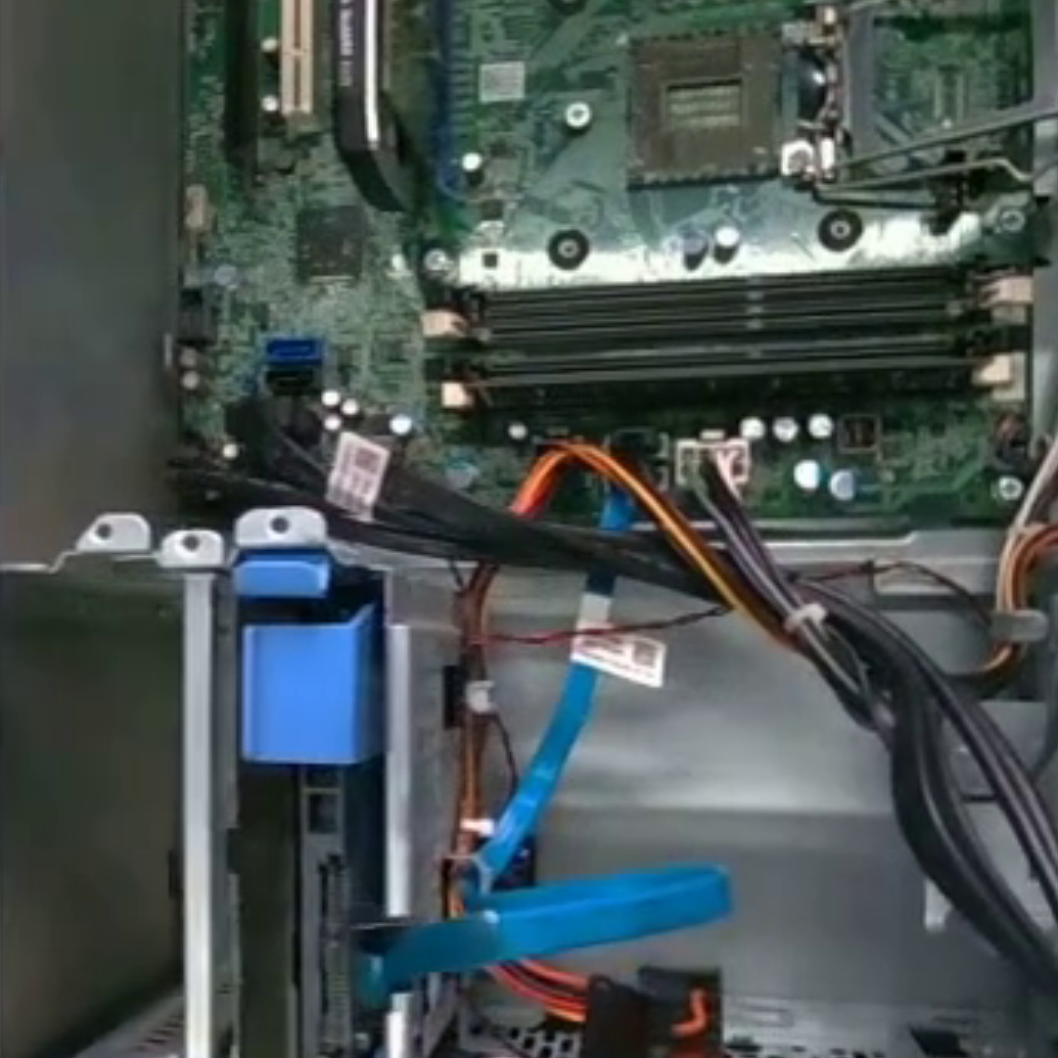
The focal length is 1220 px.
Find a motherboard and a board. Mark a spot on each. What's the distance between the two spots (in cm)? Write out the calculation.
Motherboard: at (676, 191), depth ~ 34.9 cm
Board: at (571, 32), depth ~ 35.6 cm
Offset across the image ~ 5.7 cm
Depth offset = 35.6 - 34.9 = 0.7 cm
Straight-line distance = sqrt(offset across the image**2 + depth offset**2) = sqrt(5.7**2 + 0.7**2) = 5.7 cm
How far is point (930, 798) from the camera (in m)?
0.24
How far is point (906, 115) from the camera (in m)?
0.33
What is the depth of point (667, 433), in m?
0.35
